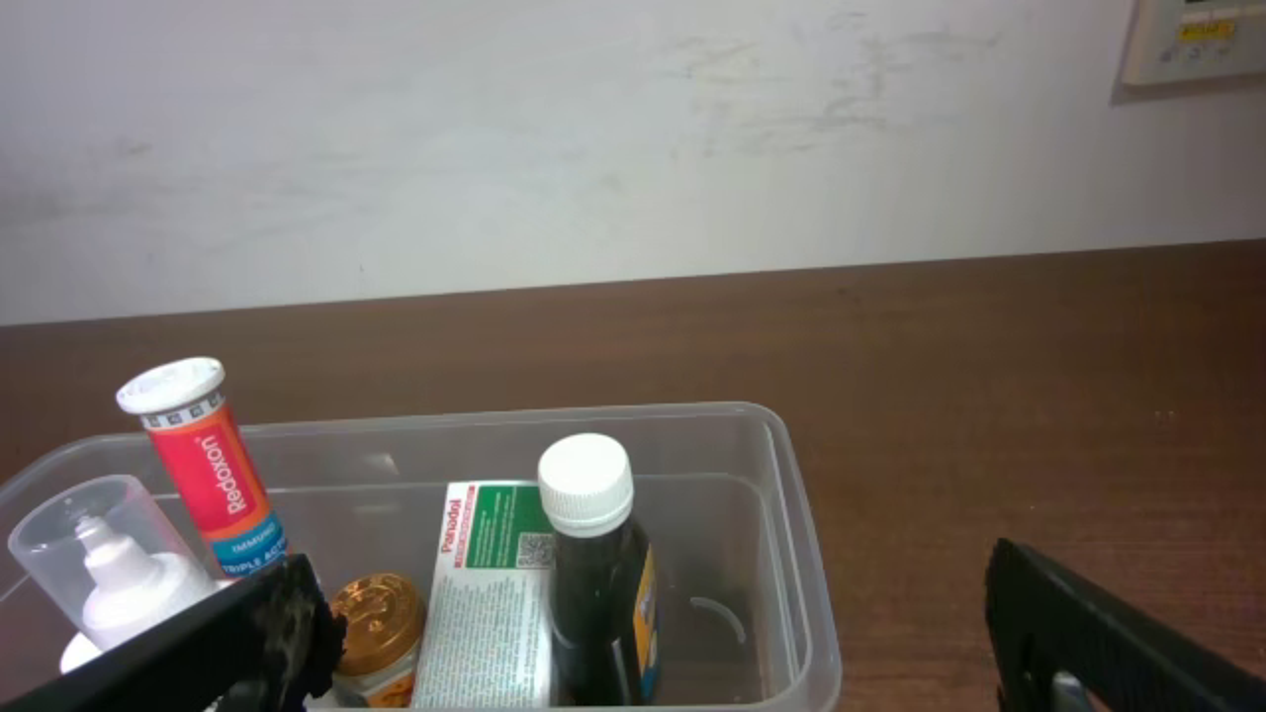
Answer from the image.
### Horizontally in the camera view, the space between the gold embossed lid and the dark bottle located at (x=604, y=616) lies on which side of the gold embossed lid, left or right?
[A] right
[B] left
A

### If air were blown at the container located at (x=359, y=475) from the outside inward toward the photo's middle, which way would the container located at (x=359, y=475) be pushed, left or right?
[A] left
[B] right
B

### Going sideways from the right border of the picture to the gold embossed lid, would the path cross the dark bottle located at (x=604, y=616)'s horizontal position?
[A] no
[B] yes
B

### If a spotlight crossed the photo starting at the right edge, would it light the container located at (x=359, y=475) before or after lighting the centre?
[A] before
[B] after
B

